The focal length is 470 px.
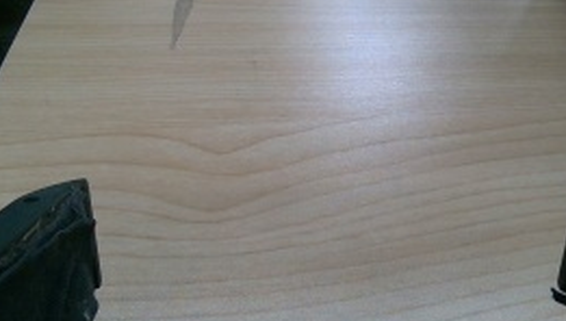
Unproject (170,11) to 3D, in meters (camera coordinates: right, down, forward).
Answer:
(-0.055, -0.072, 0.232)

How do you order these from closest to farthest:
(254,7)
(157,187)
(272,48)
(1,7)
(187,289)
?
(187,289), (157,187), (272,48), (254,7), (1,7)

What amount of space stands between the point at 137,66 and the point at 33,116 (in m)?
0.046

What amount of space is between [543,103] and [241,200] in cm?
13.0

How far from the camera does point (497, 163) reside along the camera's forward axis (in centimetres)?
16.7

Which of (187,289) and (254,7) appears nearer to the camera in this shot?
(187,289)

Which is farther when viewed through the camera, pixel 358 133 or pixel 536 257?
pixel 358 133

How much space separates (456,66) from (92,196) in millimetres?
157

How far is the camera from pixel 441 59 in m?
0.211

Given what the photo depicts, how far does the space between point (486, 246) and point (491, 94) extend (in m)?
0.078

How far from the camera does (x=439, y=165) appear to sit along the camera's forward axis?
0.166 meters

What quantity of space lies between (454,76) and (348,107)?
2.06 inches

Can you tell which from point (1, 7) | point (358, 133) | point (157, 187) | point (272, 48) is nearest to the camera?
point (157, 187)

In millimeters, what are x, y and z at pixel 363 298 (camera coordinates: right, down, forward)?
(22, 38, 128)

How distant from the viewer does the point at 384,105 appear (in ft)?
0.616

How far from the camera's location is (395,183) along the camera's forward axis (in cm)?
15.9

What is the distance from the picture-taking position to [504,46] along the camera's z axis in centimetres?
22.0

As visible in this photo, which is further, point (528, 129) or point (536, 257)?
point (528, 129)

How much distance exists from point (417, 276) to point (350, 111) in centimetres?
7.4

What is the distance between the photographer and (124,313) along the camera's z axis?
12.3 cm

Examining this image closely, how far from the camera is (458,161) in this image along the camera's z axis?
167mm

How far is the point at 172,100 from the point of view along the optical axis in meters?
0.186

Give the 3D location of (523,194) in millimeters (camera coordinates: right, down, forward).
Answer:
(81, 11, 157)
